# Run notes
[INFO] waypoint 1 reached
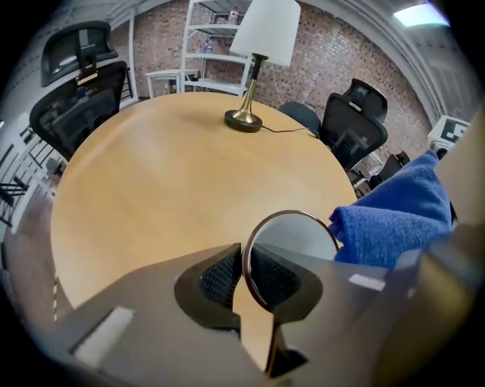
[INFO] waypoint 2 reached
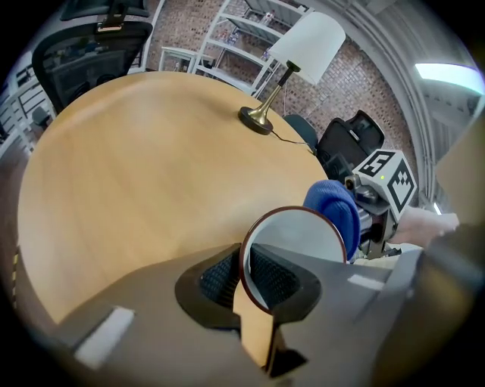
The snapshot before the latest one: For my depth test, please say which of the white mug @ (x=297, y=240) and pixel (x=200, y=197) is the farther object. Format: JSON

{"answer": "pixel (x=200, y=197)"}

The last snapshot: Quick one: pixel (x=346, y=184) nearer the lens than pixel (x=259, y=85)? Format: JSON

{"answer": true}

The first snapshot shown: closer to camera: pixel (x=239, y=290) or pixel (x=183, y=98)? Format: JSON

{"answer": "pixel (x=239, y=290)"}

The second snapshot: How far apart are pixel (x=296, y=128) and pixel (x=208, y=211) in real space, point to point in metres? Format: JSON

{"answer_m": 1.073}

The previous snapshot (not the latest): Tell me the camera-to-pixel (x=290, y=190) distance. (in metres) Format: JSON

{"answer_m": 0.239}

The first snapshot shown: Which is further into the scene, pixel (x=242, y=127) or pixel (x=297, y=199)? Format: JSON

{"answer": "pixel (x=242, y=127)"}

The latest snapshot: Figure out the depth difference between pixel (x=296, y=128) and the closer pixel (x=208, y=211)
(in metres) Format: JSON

{"answer_m": 0.742}

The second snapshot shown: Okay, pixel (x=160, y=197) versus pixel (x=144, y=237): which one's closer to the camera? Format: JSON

{"answer": "pixel (x=144, y=237)"}

